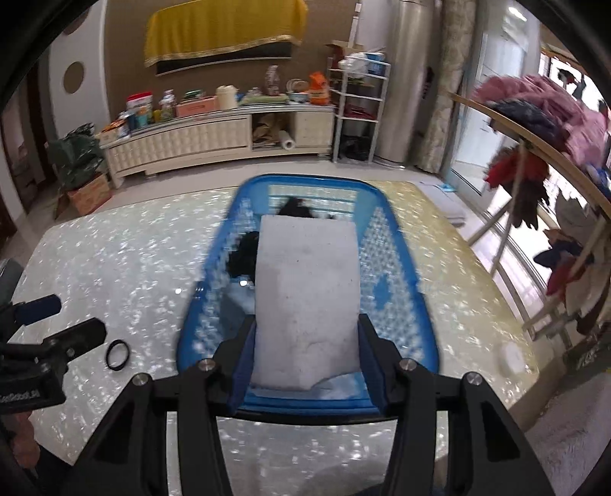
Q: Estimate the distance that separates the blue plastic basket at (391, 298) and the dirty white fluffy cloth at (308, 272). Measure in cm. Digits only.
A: 13.5
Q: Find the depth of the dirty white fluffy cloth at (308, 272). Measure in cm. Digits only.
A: 11.9
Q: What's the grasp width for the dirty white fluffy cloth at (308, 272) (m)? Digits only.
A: 0.051
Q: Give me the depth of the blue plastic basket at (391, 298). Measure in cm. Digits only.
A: 22.0
